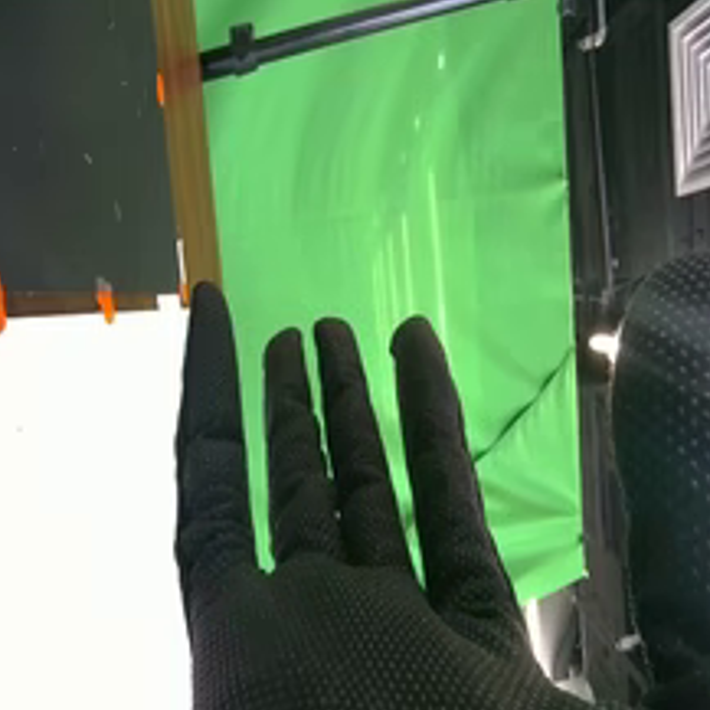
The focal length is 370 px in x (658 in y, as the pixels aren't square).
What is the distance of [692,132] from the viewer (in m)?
1.924

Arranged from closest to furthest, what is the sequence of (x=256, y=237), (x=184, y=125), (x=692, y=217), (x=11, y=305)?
(x=11, y=305) < (x=184, y=125) < (x=256, y=237) < (x=692, y=217)

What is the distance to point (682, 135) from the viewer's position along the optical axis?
197.4 centimetres

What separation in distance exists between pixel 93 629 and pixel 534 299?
4.816ft

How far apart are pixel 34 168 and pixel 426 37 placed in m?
1.347

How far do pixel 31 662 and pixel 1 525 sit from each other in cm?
4.1

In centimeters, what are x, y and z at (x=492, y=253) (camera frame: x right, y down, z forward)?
(51.3, -21.3, 137.5)

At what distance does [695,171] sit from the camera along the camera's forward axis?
6.361ft

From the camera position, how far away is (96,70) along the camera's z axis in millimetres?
262

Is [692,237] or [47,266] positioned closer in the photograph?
[47,266]

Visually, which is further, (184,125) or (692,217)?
(692,217)

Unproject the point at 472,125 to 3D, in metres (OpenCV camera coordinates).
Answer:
(0.436, -0.478, 1.362)

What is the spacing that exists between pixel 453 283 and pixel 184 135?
109.5 cm

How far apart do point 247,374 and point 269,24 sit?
0.691m

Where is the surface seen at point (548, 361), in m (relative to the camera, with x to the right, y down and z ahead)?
(0.743, 0.014, 1.414)

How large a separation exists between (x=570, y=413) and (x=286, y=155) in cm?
120.6

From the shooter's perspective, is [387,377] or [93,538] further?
[387,377]

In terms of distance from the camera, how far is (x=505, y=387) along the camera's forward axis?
139.3cm

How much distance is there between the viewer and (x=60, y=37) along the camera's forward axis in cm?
23.0

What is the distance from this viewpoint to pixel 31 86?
0.204m

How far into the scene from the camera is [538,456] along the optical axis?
55.54 inches

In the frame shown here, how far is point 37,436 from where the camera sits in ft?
0.617

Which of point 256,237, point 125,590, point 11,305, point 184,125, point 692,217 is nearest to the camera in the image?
point 11,305
